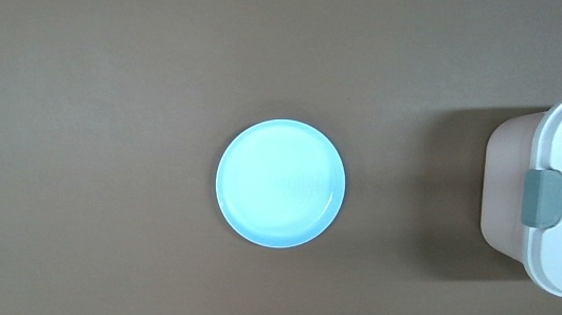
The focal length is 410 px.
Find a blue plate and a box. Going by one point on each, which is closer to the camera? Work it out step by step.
Blue plate: at (282, 184), depth ≈ 60.7 cm
Box: at (530, 199), depth ≈ 45.8 cm
Depths: 45.8 < 60.7
Closer to the camera: box
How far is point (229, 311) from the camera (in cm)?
64.2
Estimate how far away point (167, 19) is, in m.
0.577
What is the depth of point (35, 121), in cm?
60.2
